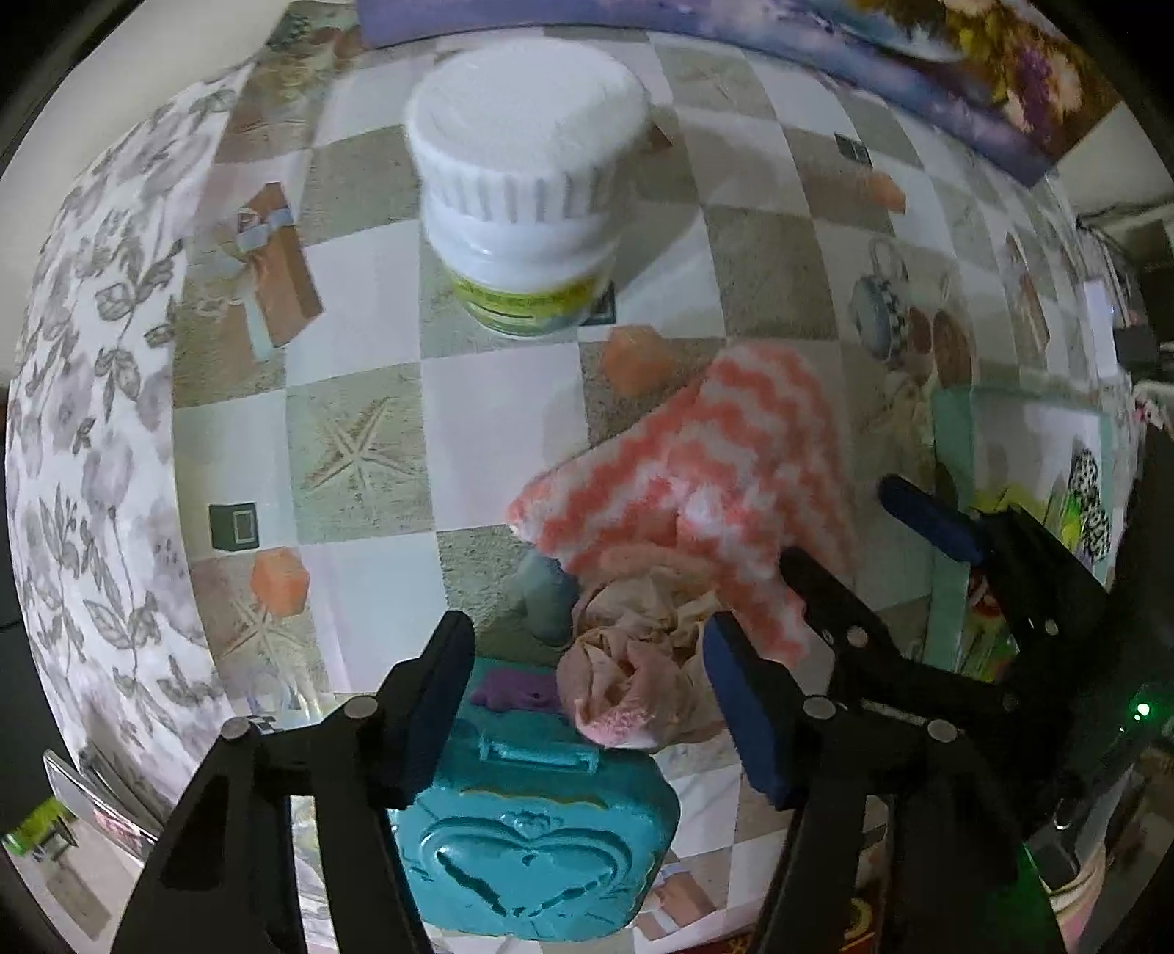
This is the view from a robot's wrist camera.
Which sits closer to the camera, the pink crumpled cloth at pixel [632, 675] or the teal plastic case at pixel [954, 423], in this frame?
The pink crumpled cloth
